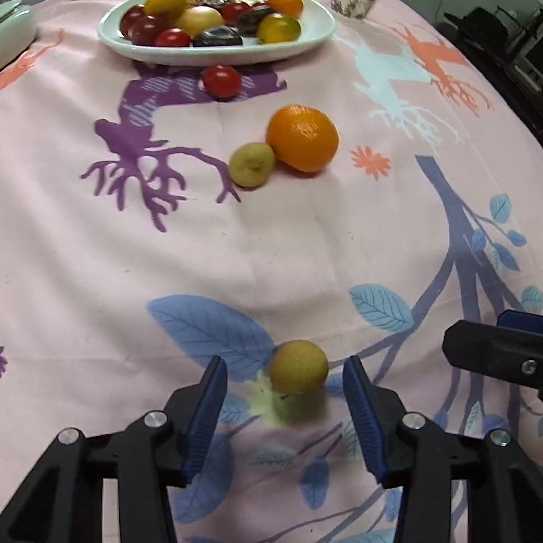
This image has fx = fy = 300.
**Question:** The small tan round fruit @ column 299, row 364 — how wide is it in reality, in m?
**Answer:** 0.028

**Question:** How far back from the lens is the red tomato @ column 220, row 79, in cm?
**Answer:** 18.5

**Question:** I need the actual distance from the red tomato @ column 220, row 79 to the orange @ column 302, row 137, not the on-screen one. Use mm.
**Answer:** 92

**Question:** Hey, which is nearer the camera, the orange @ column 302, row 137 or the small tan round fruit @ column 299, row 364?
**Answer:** small tan round fruit

